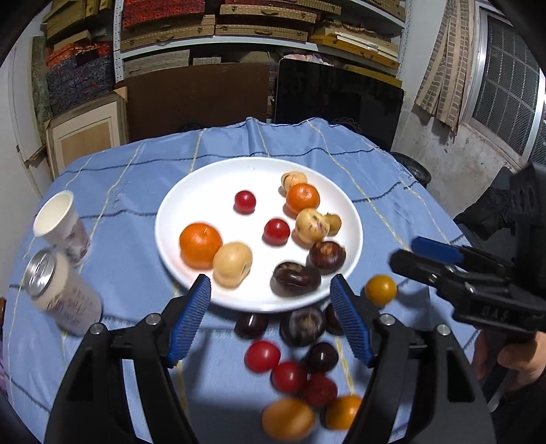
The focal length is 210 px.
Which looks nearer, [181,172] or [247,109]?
[181,172]

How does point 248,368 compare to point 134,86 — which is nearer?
point 248,368

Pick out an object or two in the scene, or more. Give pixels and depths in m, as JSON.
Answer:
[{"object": "dark fruit", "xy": [296, 278], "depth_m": 0.192}, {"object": "white plate", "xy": [191, 205], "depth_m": 0.275}]

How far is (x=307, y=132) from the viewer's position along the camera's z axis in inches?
19.87

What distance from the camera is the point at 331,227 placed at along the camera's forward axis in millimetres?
256

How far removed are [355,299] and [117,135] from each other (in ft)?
4.223

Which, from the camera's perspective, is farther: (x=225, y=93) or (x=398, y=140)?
(x=398, y=140)

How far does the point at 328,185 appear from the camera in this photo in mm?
310

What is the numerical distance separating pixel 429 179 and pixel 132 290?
158.4 cm

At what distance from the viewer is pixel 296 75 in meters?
0.937

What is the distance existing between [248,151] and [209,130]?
0.490 ft

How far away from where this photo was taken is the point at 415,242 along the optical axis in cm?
17.6

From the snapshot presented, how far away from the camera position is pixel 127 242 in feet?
0.769

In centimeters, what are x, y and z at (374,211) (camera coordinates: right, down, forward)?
(18.0, -2.3, 32.8)

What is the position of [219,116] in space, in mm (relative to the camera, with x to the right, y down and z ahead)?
(-288, -623, 1072)

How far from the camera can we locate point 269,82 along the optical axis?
1.016m

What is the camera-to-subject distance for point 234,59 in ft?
3.078

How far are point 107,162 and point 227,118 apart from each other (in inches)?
34.15
